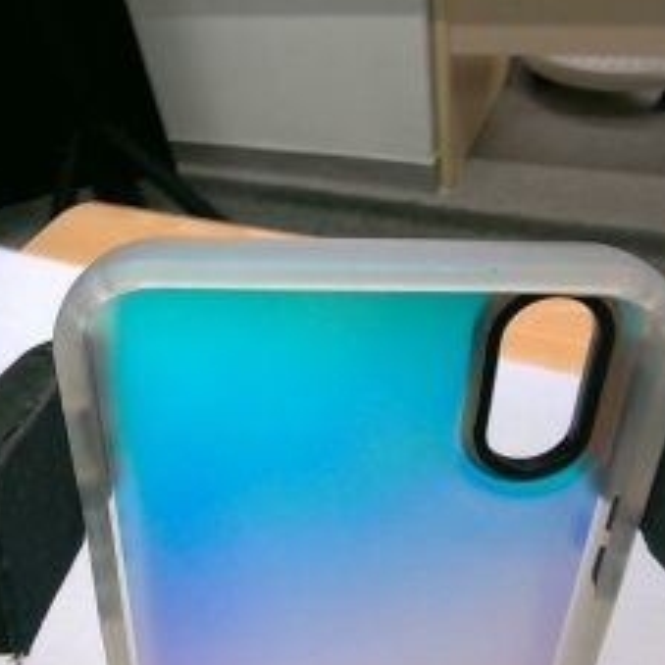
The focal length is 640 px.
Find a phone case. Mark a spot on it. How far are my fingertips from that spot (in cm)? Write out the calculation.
Where the fingertips would meet: at (346, 362), depth ≈ 11.2 cm
Phone case: at (322, 548), depth ≈ 8.6 cm
Forward = object depth - fingertip depth = 8.6 - 11.2 = -2.6 cm
Right of the fingertips ≈ -0.5 cm
Down from the fingertips ≈ 2.4 cm
Distance = √(forward² + right² + down²) = √((-2.6)² + (-0.5)² + 2.4²) = 3.6 cm
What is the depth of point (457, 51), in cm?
132.0
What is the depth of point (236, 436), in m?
0.078
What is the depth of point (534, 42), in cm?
123.5
